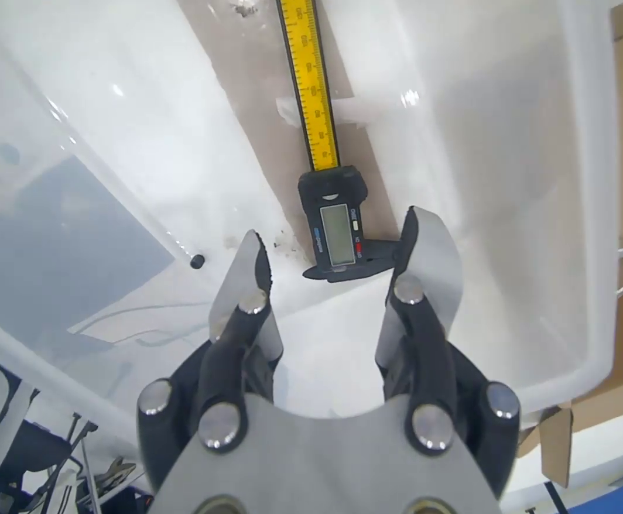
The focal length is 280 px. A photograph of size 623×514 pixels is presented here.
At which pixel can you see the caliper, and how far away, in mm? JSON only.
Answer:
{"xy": [310, 103], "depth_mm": 123}

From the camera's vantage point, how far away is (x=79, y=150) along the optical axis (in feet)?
0.49

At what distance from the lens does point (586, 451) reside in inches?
15.27

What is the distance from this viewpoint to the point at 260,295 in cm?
9.1

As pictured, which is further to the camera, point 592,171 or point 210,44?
point 210,44

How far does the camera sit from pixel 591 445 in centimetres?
37.4

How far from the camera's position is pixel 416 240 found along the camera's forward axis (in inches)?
3.82

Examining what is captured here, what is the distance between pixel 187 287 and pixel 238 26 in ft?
0.53

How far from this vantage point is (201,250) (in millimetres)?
186

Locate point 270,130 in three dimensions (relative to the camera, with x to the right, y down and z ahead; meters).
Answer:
(-0.021, -0.065, 0.140)

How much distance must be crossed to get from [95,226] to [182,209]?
59mm

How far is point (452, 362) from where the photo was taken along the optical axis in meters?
0.07

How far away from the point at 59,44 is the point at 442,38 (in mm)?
179

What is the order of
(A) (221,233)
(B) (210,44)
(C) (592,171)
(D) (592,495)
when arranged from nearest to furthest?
(C) (592,171) < (B) (210,44) < (A) (221,233) < (D) (592,495)

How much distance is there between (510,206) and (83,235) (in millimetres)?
258

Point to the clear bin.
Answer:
(584,173)

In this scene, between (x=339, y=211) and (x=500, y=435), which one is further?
(x=339, y=211)

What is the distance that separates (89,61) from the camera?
12.5 cm

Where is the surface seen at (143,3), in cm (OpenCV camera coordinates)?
(-7.4, -11.0, 11.1)
